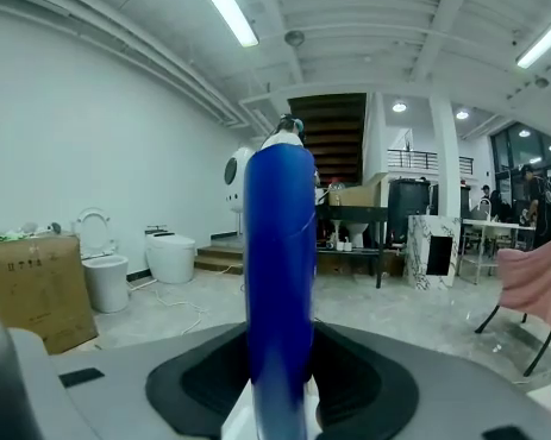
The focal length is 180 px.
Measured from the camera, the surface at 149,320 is 1.04 m away.
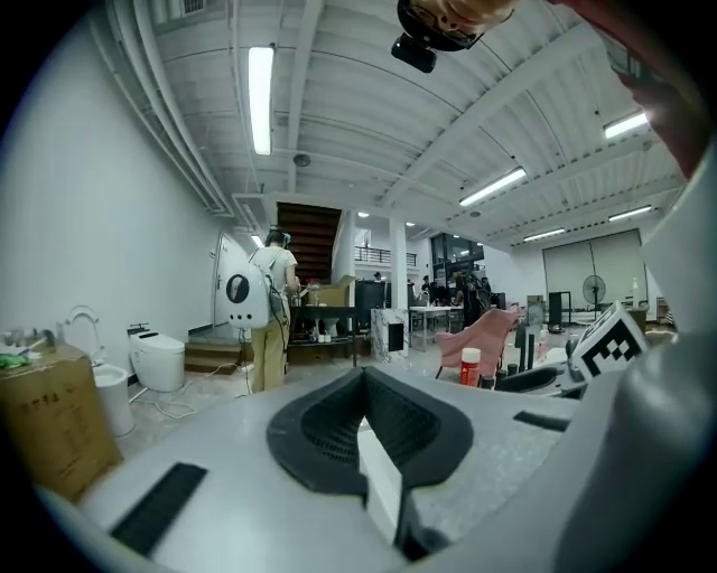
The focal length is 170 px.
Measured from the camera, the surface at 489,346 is 1.26 m away.
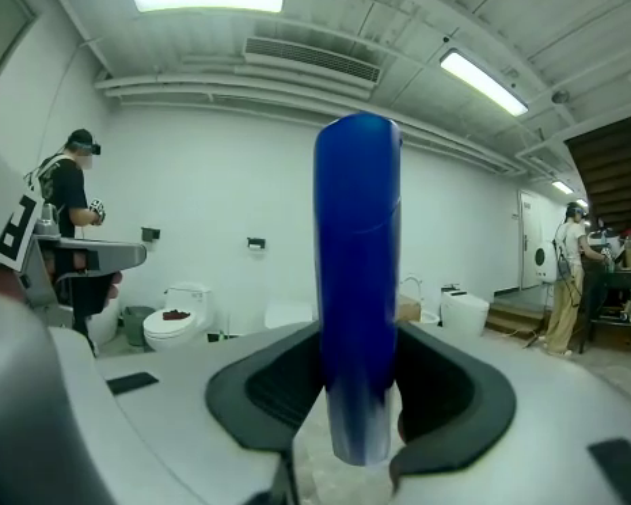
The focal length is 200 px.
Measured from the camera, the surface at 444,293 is 2.42 m away.
